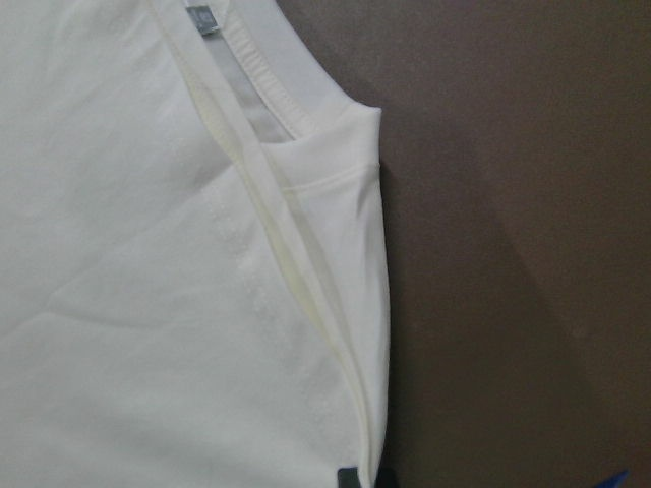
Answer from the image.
In this picture, how far from the camera is the spot at column 400, row 56?
=> Around 20.3 cm.
In this picture, how far from the camera is the spot at column 380, row 258?
=> Around 19.0 cm.
In this picture, how far from the camera is the spot at column 417, row 370?
=> Around 19.7 cm.
In this picture, how far from the camera is the spot at column 250, row 270?
=> Around 20.6 cm.
In this picture, how far from the camera is the spot at column 520, row 385?
=> Around 19.2 cm.
